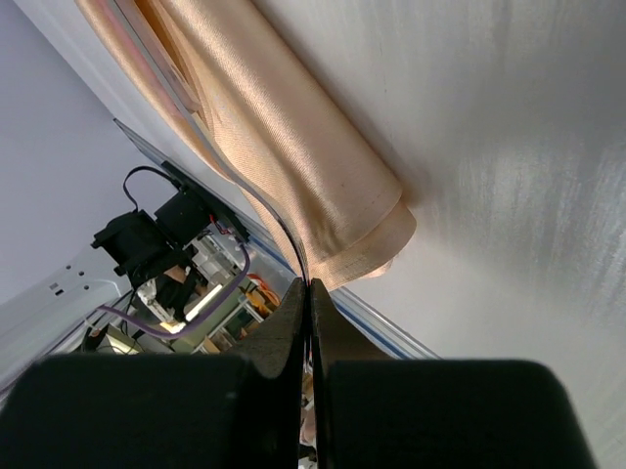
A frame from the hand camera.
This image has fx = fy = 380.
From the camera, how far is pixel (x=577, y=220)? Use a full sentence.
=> Pixel (x=577, y=220) lies at roughly 0.088 m from the camera.
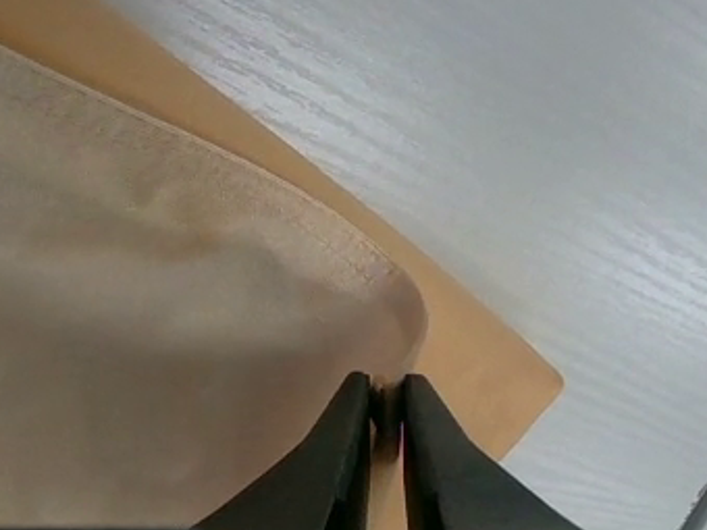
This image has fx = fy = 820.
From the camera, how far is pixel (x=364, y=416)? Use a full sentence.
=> Pixel (x=364, y=416) lies at roughly 0.125 m from the camera.
